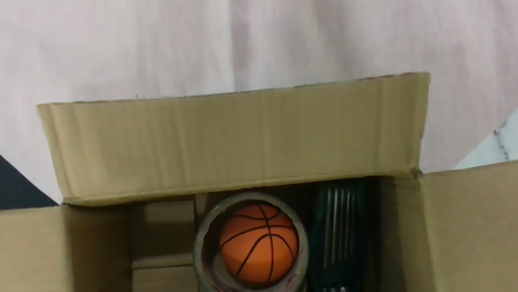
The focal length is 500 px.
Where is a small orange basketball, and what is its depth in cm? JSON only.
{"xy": [259, 242], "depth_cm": 36.3}
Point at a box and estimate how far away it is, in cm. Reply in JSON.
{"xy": [227, 136], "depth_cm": 26.4}
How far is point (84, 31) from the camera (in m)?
0.423
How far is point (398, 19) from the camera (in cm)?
42.8
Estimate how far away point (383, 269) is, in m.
0.399
